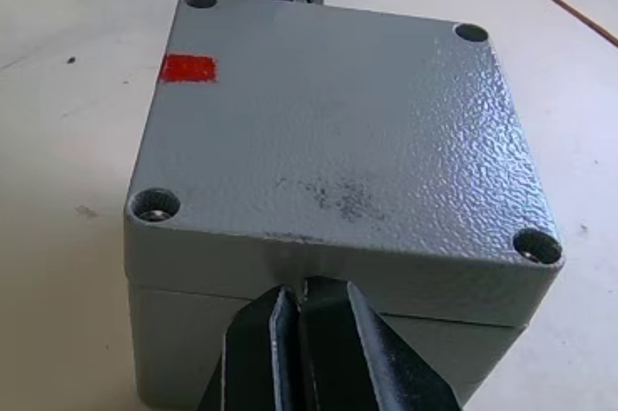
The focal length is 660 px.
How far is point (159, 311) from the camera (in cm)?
11.3
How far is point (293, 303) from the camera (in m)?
0.099
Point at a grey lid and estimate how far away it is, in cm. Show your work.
Location: (353, 146)
Edges: (144, 136), (537, 179)
Span in pixels = √((537 - 144)² + (179 - 136)²) = 395 px
Physical span ≈ 6.7 cm
Distance from the camera = focal length · physical span / span in pixels = 660 · 6.7 / 395 = 11.2 cm
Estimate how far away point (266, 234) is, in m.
0.097
